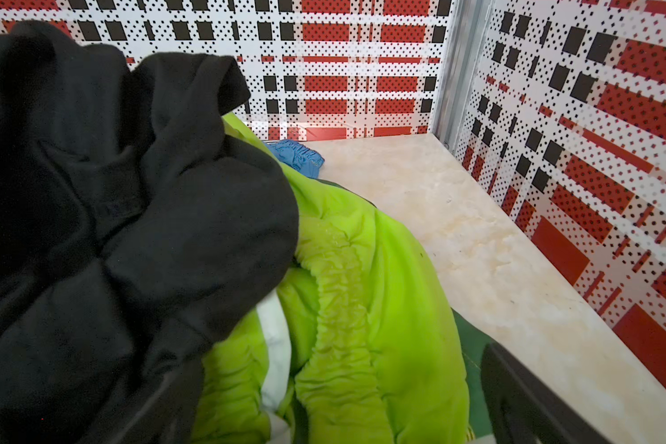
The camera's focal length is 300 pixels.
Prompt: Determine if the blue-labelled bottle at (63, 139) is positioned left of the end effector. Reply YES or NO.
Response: I don't see any blue-labelled bottle in this image.

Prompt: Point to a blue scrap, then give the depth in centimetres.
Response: (296, 154), 38 cm

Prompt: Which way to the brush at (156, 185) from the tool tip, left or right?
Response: No brush in view, so I can't say.

